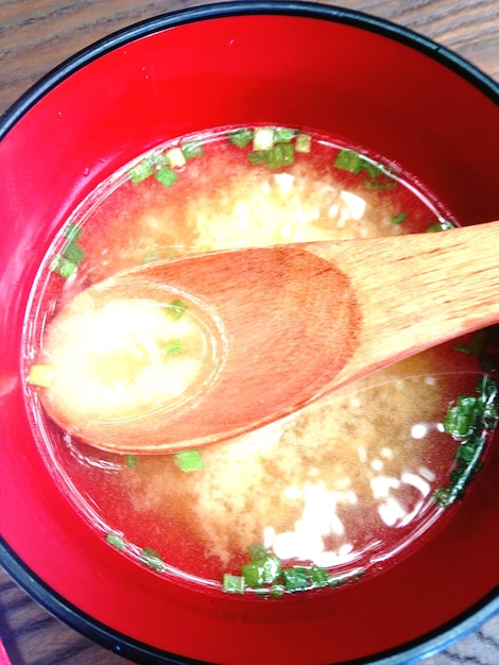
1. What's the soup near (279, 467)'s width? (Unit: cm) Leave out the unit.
8.6
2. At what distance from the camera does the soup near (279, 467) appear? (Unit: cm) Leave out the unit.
17.1
